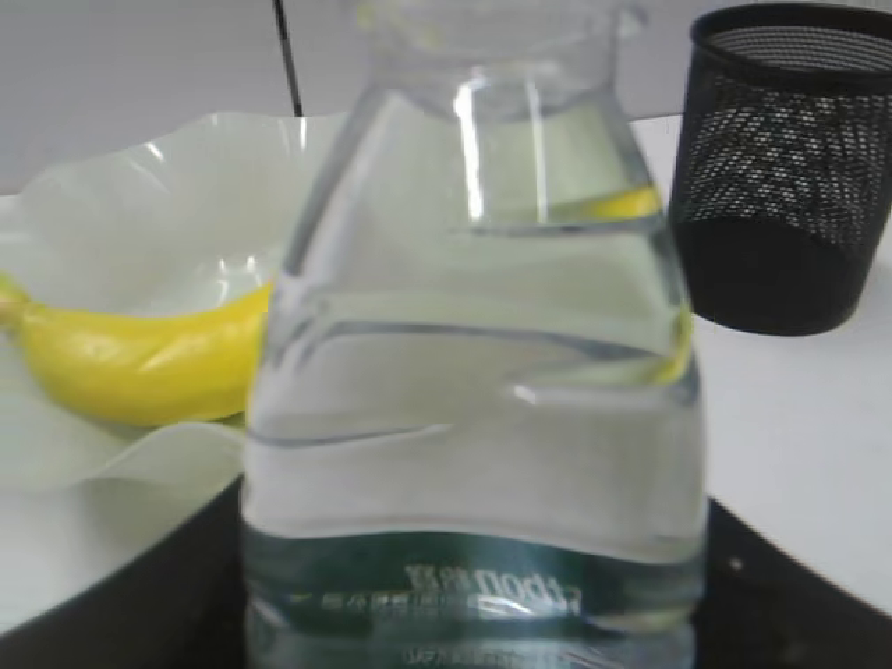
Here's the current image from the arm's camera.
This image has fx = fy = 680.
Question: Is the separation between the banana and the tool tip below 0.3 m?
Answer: yep

